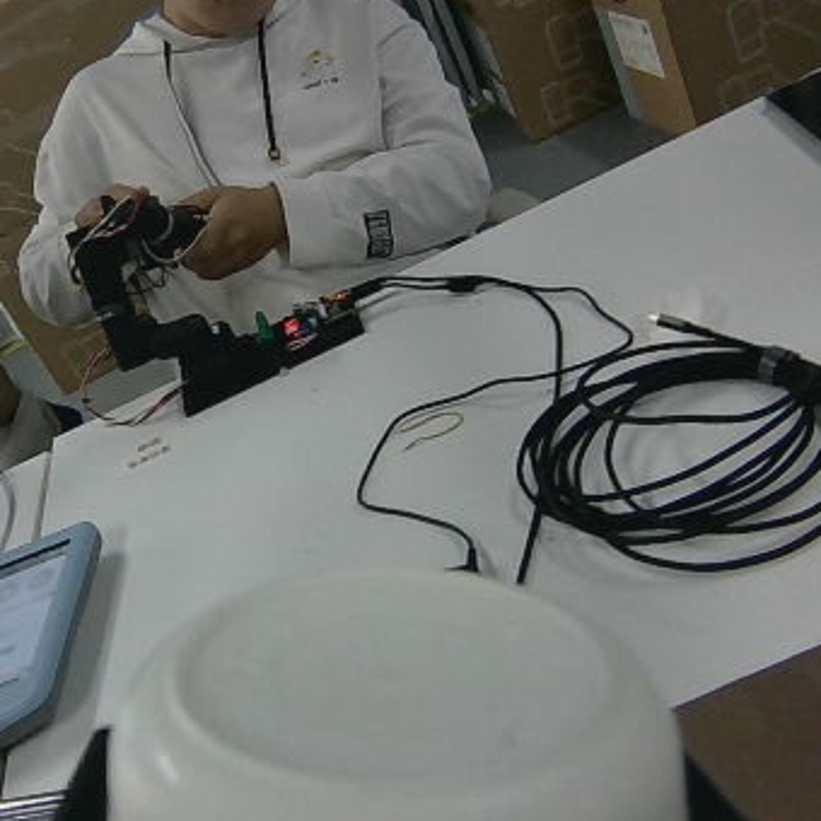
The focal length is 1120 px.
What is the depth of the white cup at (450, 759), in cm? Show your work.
Real size ≈ 5.7 cm
Edge pixels: (109, 759), (679, 759)
Size in the image = 679 - 109 = 570 px
Distance from the camera = focal length × real size / size in the image = 1120 × 5.7 / 570 = 11.2 cm
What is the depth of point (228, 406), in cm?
109.4
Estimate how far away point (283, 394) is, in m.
1.06
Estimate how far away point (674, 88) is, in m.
2.58
